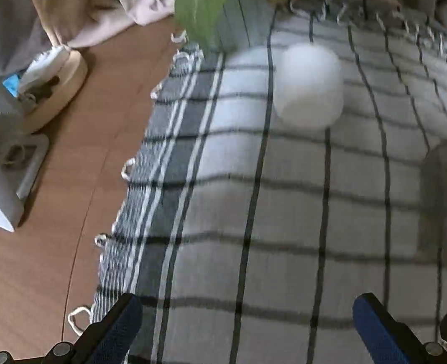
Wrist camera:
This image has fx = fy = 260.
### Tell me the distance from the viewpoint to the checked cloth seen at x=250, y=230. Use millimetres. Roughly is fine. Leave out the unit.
202

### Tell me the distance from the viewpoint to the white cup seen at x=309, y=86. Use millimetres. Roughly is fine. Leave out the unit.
196

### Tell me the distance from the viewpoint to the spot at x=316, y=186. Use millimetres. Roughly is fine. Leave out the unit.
210

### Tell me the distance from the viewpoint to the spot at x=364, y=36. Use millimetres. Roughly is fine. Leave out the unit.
309

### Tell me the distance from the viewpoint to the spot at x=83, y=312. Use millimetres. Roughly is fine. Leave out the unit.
196

